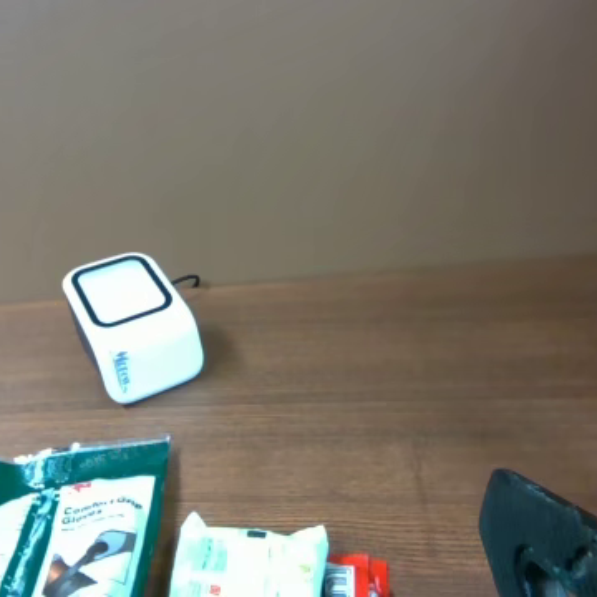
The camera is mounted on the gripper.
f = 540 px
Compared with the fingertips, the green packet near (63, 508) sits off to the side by 0.098m to the left.
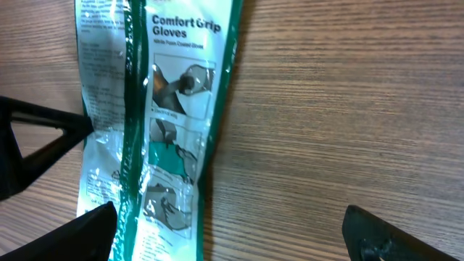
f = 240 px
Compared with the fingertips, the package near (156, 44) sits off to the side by 0.053m to the left.
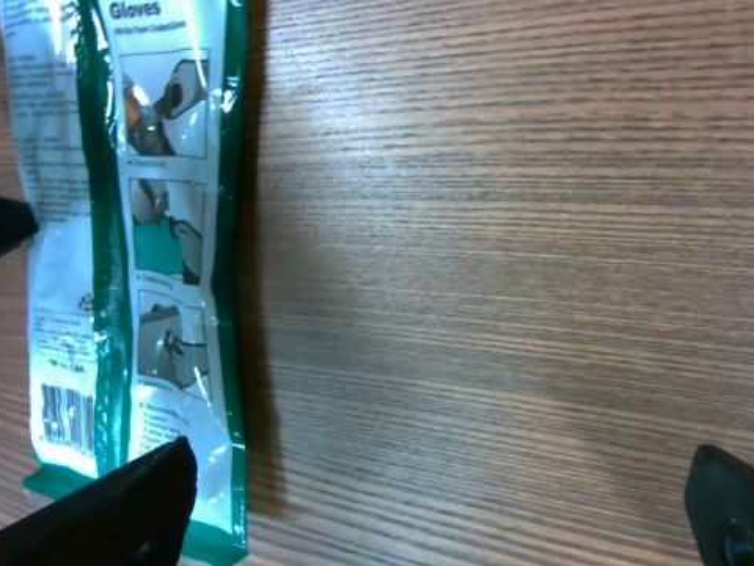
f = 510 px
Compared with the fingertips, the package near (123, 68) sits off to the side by 0.129m to the left.
